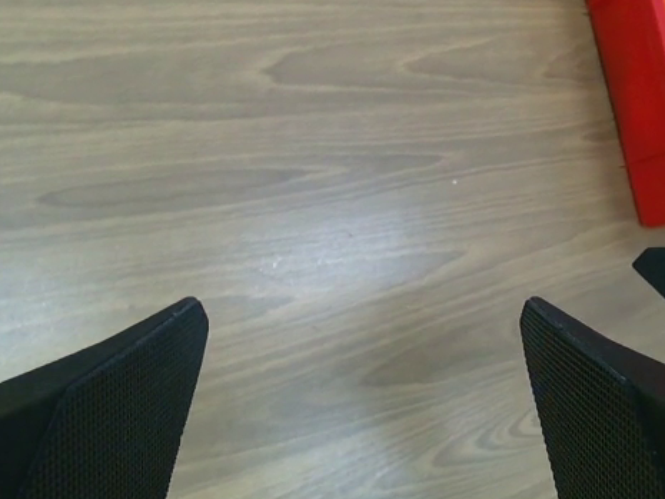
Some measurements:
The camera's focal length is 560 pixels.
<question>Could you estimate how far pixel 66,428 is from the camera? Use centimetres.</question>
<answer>9.0</answer>
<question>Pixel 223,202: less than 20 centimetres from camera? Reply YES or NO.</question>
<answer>NO</answer>
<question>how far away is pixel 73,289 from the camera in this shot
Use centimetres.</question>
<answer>32.1</answer>
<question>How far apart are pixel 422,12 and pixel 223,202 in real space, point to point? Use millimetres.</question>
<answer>218</answer>
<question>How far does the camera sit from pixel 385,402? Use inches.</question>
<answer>14.6</answer>
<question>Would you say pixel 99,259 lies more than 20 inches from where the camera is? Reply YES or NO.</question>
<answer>NO</answer>
